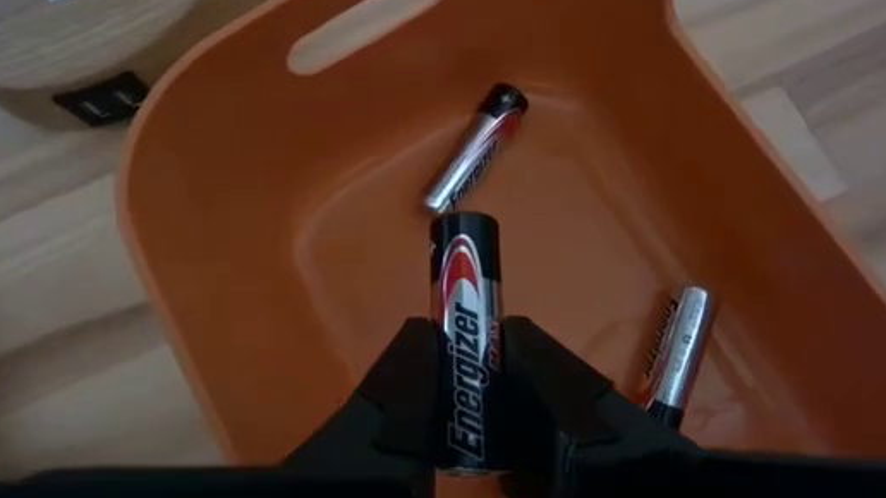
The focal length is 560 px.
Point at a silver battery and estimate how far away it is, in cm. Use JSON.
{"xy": [687, 330], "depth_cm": 16.2}
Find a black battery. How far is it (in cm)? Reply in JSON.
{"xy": [466, 260], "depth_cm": 10.4}
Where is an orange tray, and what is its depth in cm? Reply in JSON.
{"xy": [641, 193], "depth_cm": 18.1}
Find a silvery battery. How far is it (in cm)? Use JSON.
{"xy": [503, 107], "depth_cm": 18.1}
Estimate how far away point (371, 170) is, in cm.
19.1
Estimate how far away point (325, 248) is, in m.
0.187
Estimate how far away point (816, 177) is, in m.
0.183
